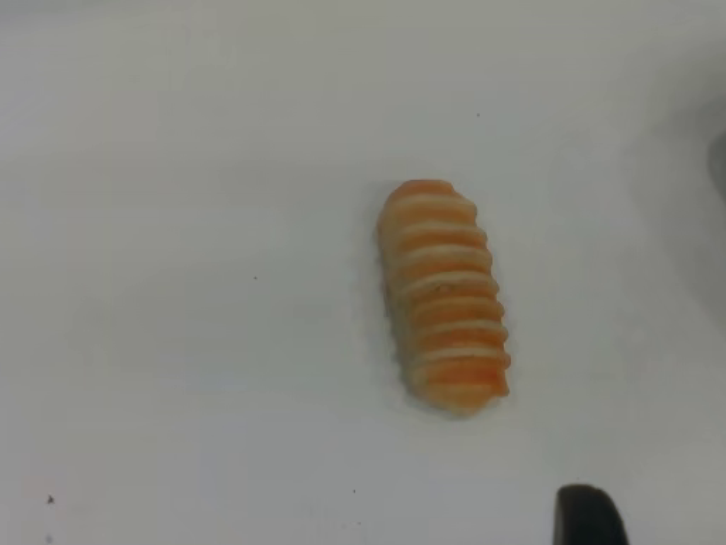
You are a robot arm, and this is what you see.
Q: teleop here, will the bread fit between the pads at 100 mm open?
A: yes
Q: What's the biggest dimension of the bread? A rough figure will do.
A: 146 mm
